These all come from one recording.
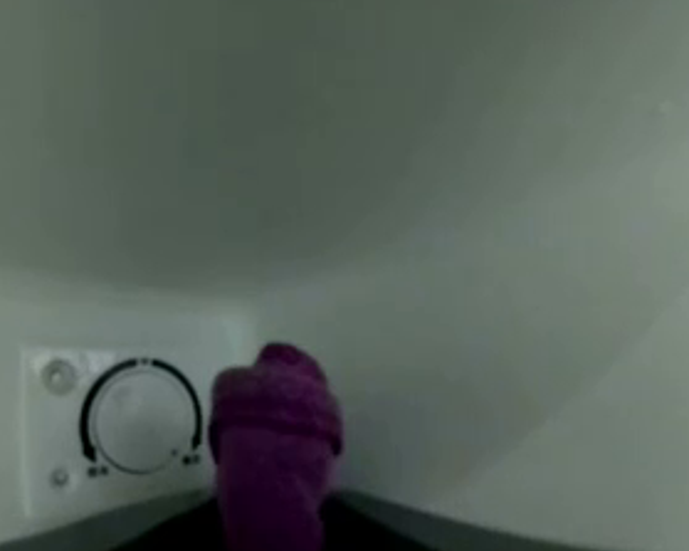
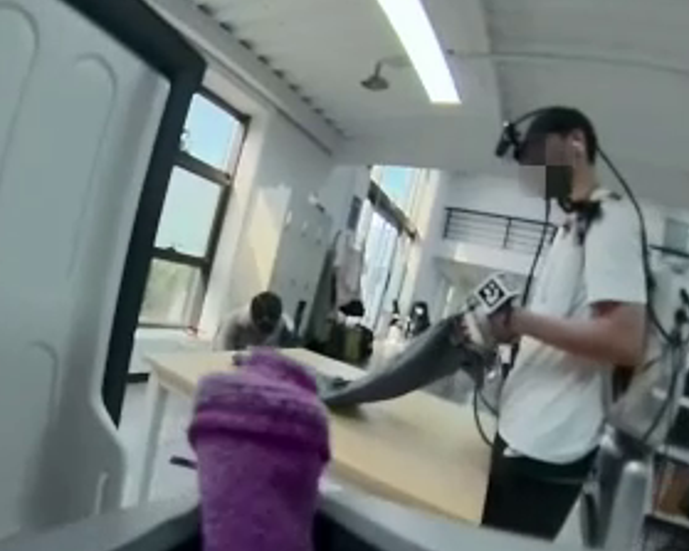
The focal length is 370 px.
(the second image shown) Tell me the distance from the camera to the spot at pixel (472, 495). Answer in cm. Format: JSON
{"result_cm": 71}
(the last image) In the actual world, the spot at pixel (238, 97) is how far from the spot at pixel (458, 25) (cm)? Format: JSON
{"result_cm": 174}
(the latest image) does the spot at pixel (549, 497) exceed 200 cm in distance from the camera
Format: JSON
{"result": false}
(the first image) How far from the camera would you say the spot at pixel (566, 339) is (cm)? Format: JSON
{"result_cm": 8}
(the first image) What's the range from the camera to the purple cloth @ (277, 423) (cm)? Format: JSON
{"result_cm": 8}
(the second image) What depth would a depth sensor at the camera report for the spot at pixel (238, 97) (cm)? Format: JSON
{"result_cm": 282}
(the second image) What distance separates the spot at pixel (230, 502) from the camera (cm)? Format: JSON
{"result_cm": 7}
